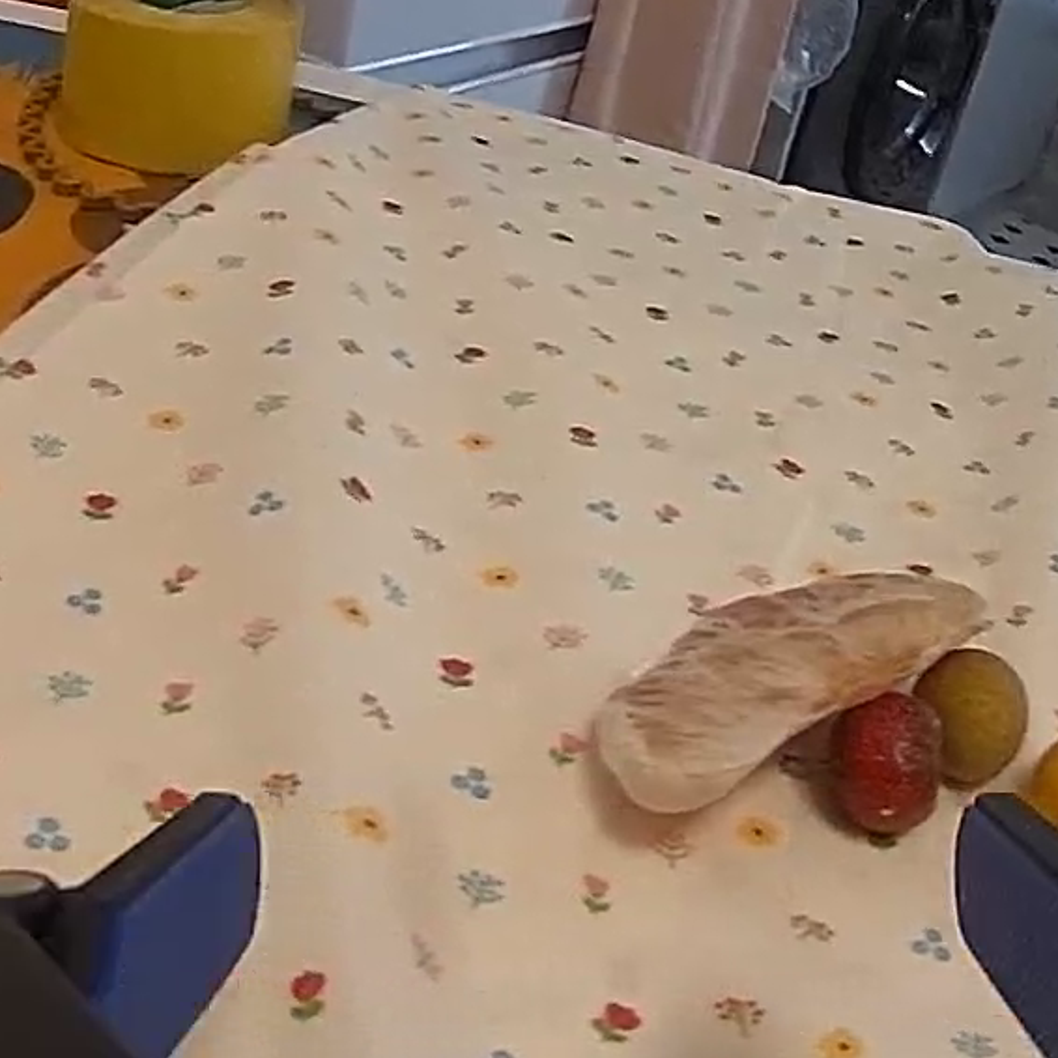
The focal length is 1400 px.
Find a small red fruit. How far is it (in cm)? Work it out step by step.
Position in the image: (892, 735)
Opposite edges: (886, 692), (886, 836)
Apparent size = 836 − 692 = 144 px
Real size ≈ 2.7 cm
Distance from the camera = focal length × real size / apparent size = 1400 × 2.7 / 144 = 26.3 cm
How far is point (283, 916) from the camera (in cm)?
20.2
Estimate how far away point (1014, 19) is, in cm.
218.1
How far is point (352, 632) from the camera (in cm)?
25.0
